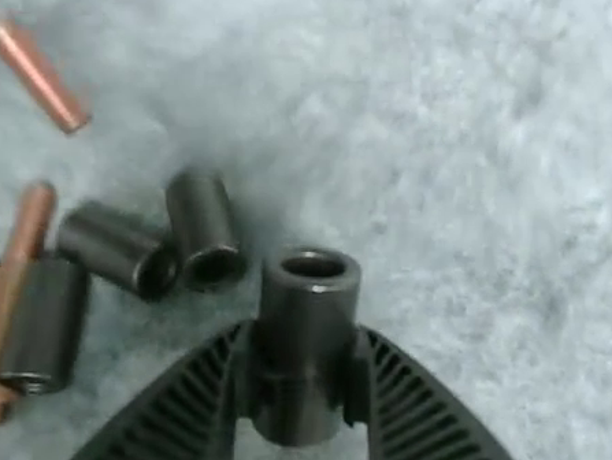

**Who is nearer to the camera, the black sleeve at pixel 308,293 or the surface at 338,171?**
The black sleeve at pixel 308,293

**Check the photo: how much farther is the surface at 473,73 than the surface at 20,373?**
5.0 cm

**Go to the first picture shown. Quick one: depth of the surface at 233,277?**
18.8 cm

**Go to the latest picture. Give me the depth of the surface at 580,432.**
16.5 cm

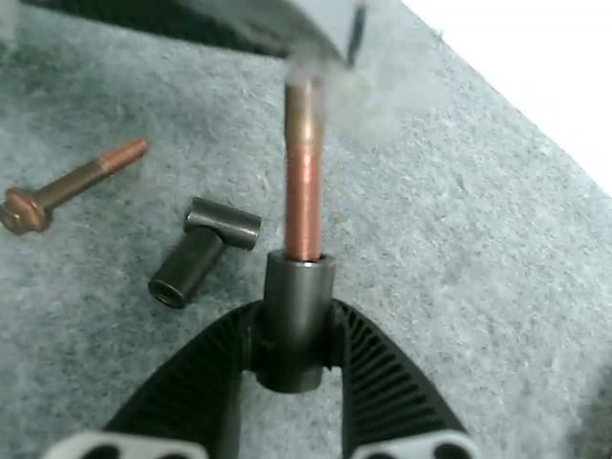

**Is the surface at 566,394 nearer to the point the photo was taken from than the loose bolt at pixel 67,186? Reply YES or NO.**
NO

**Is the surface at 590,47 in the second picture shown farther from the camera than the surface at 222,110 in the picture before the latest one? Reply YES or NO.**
YES

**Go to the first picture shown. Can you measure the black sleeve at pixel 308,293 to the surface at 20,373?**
10.3 cm

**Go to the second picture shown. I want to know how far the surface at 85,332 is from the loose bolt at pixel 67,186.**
6.4 cm

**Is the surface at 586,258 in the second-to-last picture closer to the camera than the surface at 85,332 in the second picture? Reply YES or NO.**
NO

